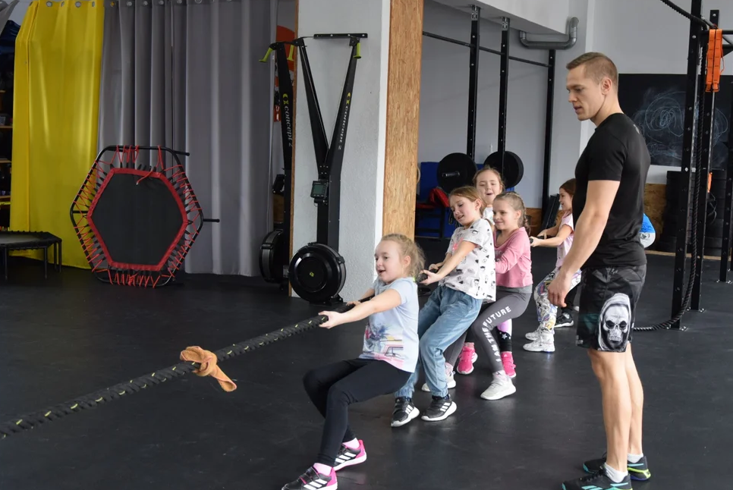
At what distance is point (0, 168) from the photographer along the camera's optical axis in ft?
25.6

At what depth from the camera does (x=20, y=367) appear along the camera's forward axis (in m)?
4.10

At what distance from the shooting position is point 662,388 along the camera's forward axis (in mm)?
3977

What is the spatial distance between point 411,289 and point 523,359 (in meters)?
1.77

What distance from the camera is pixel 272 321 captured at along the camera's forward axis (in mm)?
5260

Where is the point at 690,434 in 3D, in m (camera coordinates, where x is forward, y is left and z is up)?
(3.32, -1.31, -0.77)

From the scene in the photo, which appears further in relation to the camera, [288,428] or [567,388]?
[567,388]

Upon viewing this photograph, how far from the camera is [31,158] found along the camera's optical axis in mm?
7387

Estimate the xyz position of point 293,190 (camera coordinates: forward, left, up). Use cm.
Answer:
(605, 54, 40)

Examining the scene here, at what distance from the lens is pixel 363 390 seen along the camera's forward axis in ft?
9.04

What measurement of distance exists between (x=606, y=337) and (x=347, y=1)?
378 cm

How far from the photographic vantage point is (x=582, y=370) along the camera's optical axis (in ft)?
14.1

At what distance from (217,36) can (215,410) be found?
160 inches

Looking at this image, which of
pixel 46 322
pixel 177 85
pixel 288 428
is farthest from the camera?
pixel 177 85

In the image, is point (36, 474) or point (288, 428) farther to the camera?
point (288, 428)

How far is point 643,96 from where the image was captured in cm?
962

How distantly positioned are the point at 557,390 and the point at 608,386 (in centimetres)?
130

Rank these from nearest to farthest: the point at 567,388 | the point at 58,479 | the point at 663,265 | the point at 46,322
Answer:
the point at 58,479
the point at 567,388
the point at 46,322
the point at 663,265

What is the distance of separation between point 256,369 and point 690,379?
86.1 inches

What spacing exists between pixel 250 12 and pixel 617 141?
4.70 m

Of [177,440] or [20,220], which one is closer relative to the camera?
[177,440]

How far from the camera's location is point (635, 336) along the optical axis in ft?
16.7

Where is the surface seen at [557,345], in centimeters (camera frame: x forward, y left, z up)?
(482, -112, -59)
